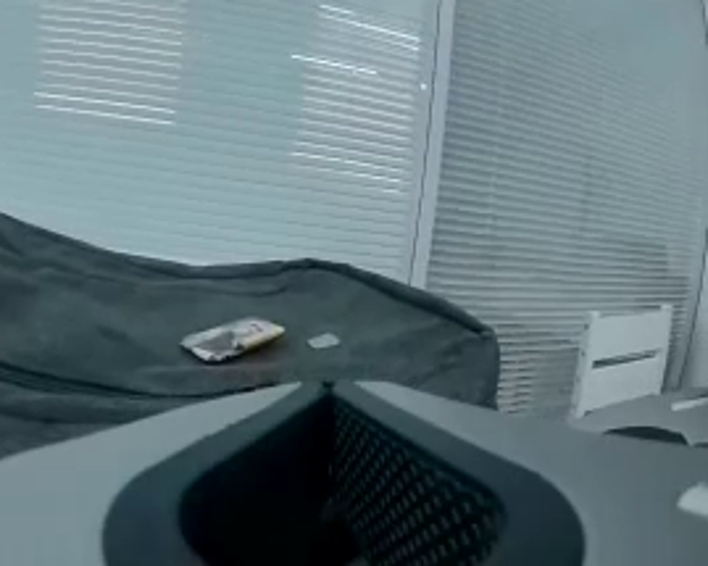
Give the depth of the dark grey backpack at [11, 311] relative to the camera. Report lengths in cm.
approximately 18cm
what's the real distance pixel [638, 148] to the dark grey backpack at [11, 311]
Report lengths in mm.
approximately 1341mm
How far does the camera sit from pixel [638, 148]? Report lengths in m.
approximately 0.97m
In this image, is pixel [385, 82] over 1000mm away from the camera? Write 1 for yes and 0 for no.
0
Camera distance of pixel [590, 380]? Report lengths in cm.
approximately 91cm
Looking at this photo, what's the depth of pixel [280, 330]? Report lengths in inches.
approximately 12in
